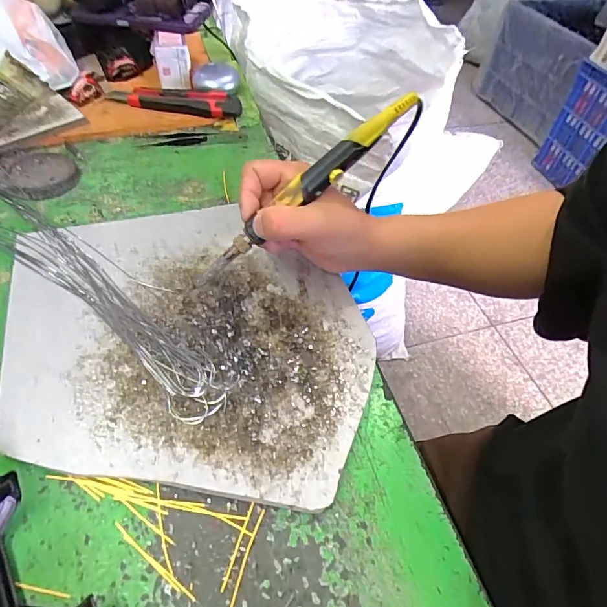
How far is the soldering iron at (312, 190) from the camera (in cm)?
29.3
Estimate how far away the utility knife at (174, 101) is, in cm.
52.3
